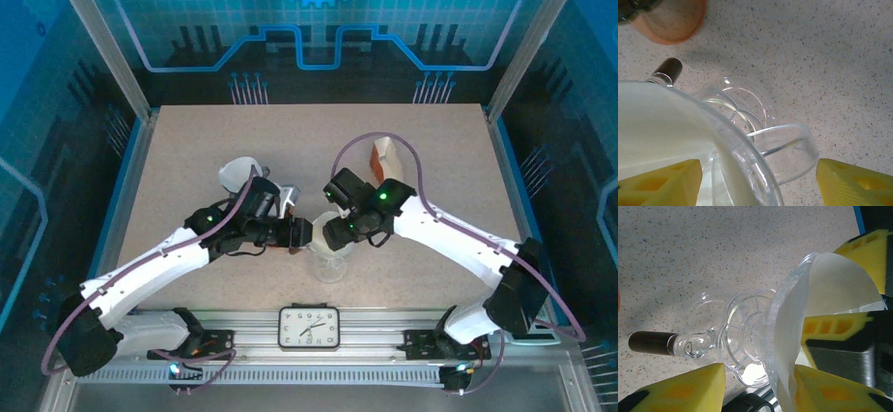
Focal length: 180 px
Question: How far is the filter seen at <825, 298> from me, looking through this camera? In inches, please. A rough figure will do. Say it as you would aloud.
Answer: six inches

Question: Looking at this photo, what's the depth of pixel <845, 276>? In inches, please. A rough figure will do. Say it as you would aloud.
Answer: five inches

Question: Pixel <871, 383> is how far from the camera? In inches, please. A rough figure will do. Say it as you would aloud.
Answer: four inches

Question: Camera-to-pixel <867, 345> range? In inches, please. A rough figure will do. Say it as you would aloud.
Answer: three inches

Question: How far is pixel <734, 268> from me, looking through this camera? In inches, please. A rough figure will do. Say it as you would aloud.
Answer: twelve inches

Question: how far apart pixel <867, 345> and pixel <734, 268>
In inches, please. A rough figure will do. Say it as you would aloud.
Answer: ten inches

Question: Guess how far pixel <659, 283> is from the lens. In inches, please. A rough figure will do. Say it as you would aloud.
Answer: nine inches

